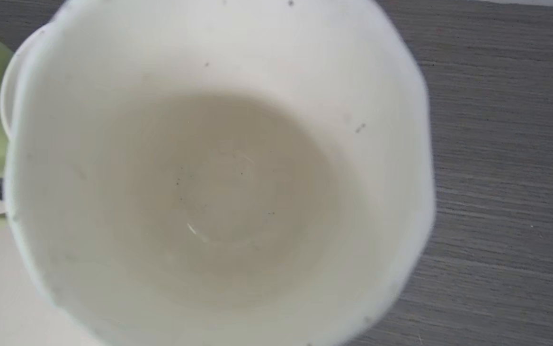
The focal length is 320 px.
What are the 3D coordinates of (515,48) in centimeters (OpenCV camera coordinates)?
(18.8, -9.4, 29.2)

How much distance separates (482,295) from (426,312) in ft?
0.13

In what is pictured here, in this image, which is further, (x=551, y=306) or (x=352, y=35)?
(x=551, y=306)

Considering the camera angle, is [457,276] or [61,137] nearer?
[61,137]

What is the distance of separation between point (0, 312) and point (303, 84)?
292 millimetres

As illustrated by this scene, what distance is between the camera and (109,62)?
6.6 centimetres

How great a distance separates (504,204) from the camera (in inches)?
10.36

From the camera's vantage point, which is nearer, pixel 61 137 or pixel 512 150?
pixel 61 137

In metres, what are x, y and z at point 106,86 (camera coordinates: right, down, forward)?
(-0.039, -0.018, 0.068)

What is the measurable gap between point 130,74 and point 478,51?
0.30 metres

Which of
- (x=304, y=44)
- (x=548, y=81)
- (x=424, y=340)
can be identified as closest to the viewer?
(x=304, y=44)

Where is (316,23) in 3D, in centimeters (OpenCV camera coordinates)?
(0.8, -3.0, 7.0)

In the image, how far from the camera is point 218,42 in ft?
0.25

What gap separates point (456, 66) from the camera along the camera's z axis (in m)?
0.29

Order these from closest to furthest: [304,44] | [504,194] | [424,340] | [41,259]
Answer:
[41,259] < [304,44] < [424,340] < [504,194]

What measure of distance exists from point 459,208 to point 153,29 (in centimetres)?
25.6

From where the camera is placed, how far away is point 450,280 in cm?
24.9

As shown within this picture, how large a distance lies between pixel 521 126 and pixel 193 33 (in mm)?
289

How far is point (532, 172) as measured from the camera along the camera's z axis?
0.885ft

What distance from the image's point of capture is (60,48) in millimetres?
57

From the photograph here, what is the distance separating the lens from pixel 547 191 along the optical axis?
0.876ft

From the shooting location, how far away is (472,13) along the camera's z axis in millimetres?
297
